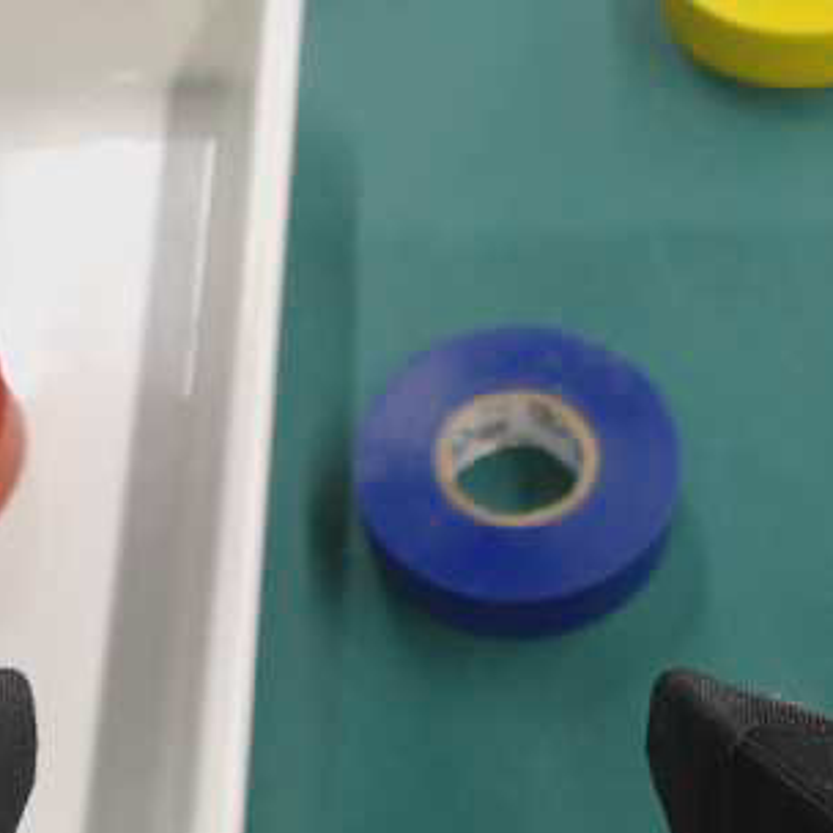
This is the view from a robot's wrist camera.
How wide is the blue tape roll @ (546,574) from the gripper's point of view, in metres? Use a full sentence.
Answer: From the image, the width of the blue tape roll @ (546,574) is estimated at 0.073 metres.
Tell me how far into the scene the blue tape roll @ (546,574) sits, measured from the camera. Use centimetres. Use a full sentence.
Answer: Seen from the camera, the blue tape roll @ (546,574) lies at a depth of 38.6 centimetres.
